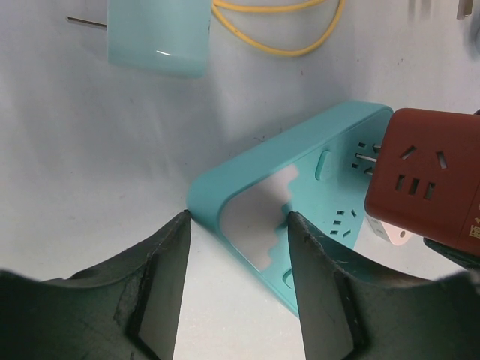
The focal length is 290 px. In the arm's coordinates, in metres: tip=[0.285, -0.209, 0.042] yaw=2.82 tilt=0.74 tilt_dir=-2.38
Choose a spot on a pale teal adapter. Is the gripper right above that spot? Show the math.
Pale teal adapter: at (158, 34)
Going straight down, the gripper lands at: (238, 217)
Error right in the picture ≈ -0.034 m
Error up in the picture ≈ 0.085 m
Picture right, in the arm's axes = (cos(yaw), sin(yaw)) = (cos(2.82), sin(2.82)) = (-0.949, 0.316)
Picture up, in the arm's axes = (-sin(yaw), cos(yaw)) = (-0.316, -0.949)
Move = error right × picture right + error up × picture up = -0.034 × (-0.949, 0.316) + 0.085 × (-0.316, -0.949) = (0.005, -0.091) m
Target = tip + move = (0.285, -0.209) + (0.005, -0.091) = (0.290, -0.300) m
Distance to move = √(0.005² + (-0.091)²) = 0.091 m
Lined up (within 0.02 m)? 0.091 ≥ 0.02, so no
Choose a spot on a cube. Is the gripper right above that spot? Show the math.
Cube: at (427, 188)
Going straight down, the gripper lands at: (238, 217)
Error right in the picture ≈ 0.072 m
Error up in the picture ≈ 0.018 m
Picture right, in the arm's axes = (cos(yaw), sin(yaw)) = (cos(2.82), sin(2.82)) = (-0.949, 0.316)
Picture up, in the arm's axes = (-sin(yaw), cos(yaw)) = (-0.316, -0.949)
Move = error right × picture right + error up × picture up = 0.072 × (-0.949, 0.316) + 0.018 × (-0.316, -0.949) = (-0.074, 0.006) m
Target = tip + move = (0.285, -0.209) + (-0.074, 0.006) = (0.211, -0.203) m
Distance to move = √((-0.074)² + 0.006²) = 0.074 m
Lined up (within 0.02 m)? 0.074 ≥ 0.02, so no
